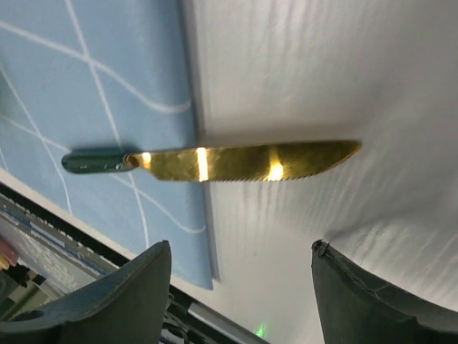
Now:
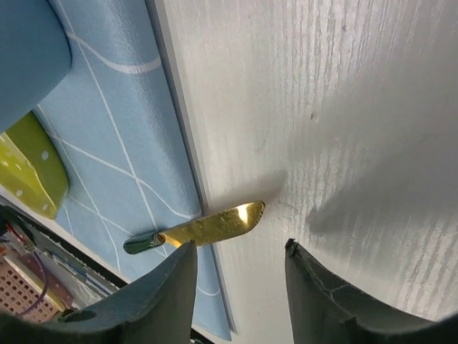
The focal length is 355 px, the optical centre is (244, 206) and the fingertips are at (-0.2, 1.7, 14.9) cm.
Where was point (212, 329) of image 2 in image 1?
[190, 276]
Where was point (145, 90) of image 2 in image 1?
out of view
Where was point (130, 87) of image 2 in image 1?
out of view
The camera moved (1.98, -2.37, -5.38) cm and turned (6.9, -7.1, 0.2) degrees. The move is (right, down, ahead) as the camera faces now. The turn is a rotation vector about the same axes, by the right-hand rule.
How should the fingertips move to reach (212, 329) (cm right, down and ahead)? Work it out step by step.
In image 1: (190, 276)
Lens distortion: small
Without the rotation = (190, 276) rotated by (-6.9, 7.1, -0.2) degrees = (234, 321)
Shift in x = 234 - 212 = 22 px
Pixels from centre = 234 - 244 = -10 px
Depth = (focal length × move right - pixels from centre × move ahead) / shift = (355 × 1.98 - (-10) × (-5.38)) / 22 = (702.9 - 53.8) / 22 = 649.1 / 22 = 29.5 cm
Right of the camera = (x - centre x) × depth / focal length = (212 - 244) × 29.5 / 355 = -2.7 cm
Down from the camera = (y - centre y) × depth / focal length = (329 - 206) × 29.5 / 355 = 10.2 cm
From the fingertips = (right, down, depth) - fingertips = (-2.7, 10.2, 29.5) - (-0.2, 1.7, 14.9) = (-2.5, 8.5, 14.6) cm
Is that point where the fingertips would close? no
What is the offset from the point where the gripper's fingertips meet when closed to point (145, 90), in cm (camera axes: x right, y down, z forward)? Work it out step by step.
In image 1: out of view, so can't triangulate
Estimated depth ≈ 13.4 cm
Right of the camera = (x - centre x) × depth / focal length = (145 - 244) × 13.4 / 355 = -3.7 cm
Down from the camera = (y - centre y) × depth / focal length = (90 - 206) × 13.4 / 355 = -4.4 cm
From the fingertips = (right, down, depth) - fingertips = (-3.7, -4.4, 13.4) - (-0.2, 1.7, 14.9) = (-3.5, -6.1, -1.5) cm
Is that point where the fingertips would close? no
